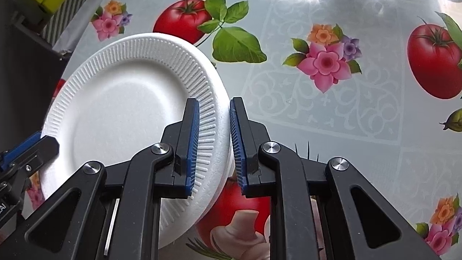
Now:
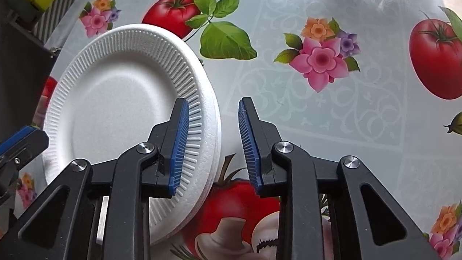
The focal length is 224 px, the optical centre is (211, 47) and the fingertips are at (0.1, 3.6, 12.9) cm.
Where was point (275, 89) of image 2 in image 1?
[283, 89]
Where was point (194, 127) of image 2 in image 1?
[208, 129]
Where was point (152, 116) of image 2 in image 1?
[162, 120]
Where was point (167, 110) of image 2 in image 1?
[178, 113]
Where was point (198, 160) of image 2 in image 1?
[211, 161]
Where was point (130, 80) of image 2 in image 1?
[141, 86]
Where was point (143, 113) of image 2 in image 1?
[153, 118]
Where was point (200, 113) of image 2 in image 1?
[215, 115]
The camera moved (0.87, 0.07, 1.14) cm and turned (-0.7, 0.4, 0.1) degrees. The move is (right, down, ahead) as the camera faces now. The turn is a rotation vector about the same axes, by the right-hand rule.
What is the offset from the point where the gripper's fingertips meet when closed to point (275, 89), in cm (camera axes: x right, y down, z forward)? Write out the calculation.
In image 1: (283, 89)
Lens distortion: small
Corrected for the turn = (283, 89) rotated by (0.7, -0.4, -0.1) degrees = (281, 86)
Parallax in x = 281 - 275 = 6 px, too small to triangulate
Estimated depth ≈ 14.1 cm
Right of the camera ≈ 4.2 cm
Down from the camera ≈ 2.7 cm
Offset = (right, down, depth) - fingertips = (4.2, 2.7, 14.1) - (0.1, 3.6, 12.9) = (4.1, -0.9, 1.2) cm
Is that point where the fingertips would close? maybe
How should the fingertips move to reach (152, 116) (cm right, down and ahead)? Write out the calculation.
In image 1: (162, 120)
Lens distortion: small
Corrected for the turn = (162, 120) rotated by (0.7, -0.4, -0.1) degrees = (161, 117)
Parallax in x = 161 - 152 = 9 px, too small to triangulate
Estimated depth ≈ 14.5 cm
Right of the camera ≈ -4.0 cm
Down from the camera ≈ 4.7 cm
Offset = (right, down, depth) - fingertips = (-4.0, 4.7, 14.5) - (0.1, 3.6, 12.9) = (-4.1, 1.1, 1.6) cm
Is that point where the fingertips would close? maybe
